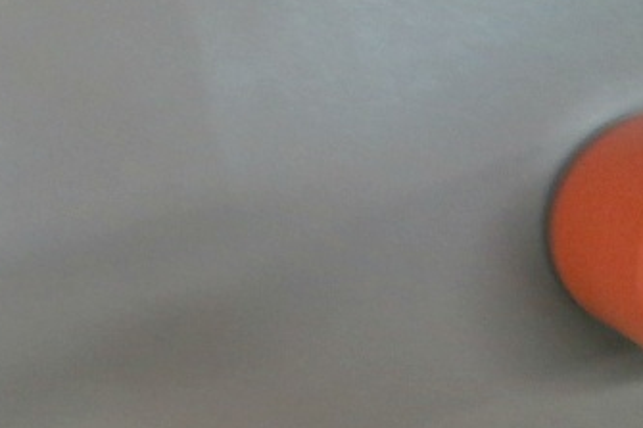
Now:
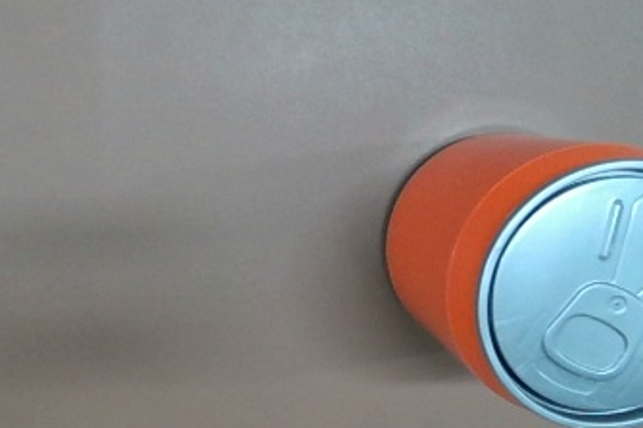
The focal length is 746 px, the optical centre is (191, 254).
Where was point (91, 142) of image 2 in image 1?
[228, 218]
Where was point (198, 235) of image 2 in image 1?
[353, 282]
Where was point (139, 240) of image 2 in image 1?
[295, 301]
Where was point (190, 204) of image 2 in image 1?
[339, 254]
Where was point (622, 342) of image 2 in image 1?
out of view
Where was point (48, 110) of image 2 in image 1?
[181, 196]
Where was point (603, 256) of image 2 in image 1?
out of view
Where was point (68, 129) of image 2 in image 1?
[203, 210]
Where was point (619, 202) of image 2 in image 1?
out of view
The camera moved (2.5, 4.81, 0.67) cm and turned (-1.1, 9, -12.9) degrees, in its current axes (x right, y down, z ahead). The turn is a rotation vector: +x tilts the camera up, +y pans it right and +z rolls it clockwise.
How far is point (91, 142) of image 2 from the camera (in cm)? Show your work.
Match in image 1: (228, 218)
Lens distortion: small
With the camera's turn undone = (228, 218) rotated by (1.1, -9, 12.9) degrees = (120, 200)
Parallax in y = 200 - 142 = 58 px
Pixels from centre = 200 - 254 = -54 px
Depth = (focal length * move down - pixels from centre * move ahead) / parallax = (746 * 4.81 - (-54) * 0.67) / 58 = (3588.26 - (-36.18)) / 58 = 3624.44 / 58 = 62.5 cm
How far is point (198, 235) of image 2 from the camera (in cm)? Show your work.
Match in image 1: (353, 282)
Lens distortion: small
With the camera's turn undone = (353, 282) rotated by (1.1, -9, 12.9) degrees = (226, 289)
Parallax in y = 289 - 235 = 54 px
Pixels from centre = 289 - 254 = 35 px
Depth = (focal length * move down - pixels from centre * move ahead) / parallax = (746 * 4.81 - 35 * 0.67) / 54 = (3588.26 - 23.45) / 54 = 3564.81 / 54 = 66.0 cm
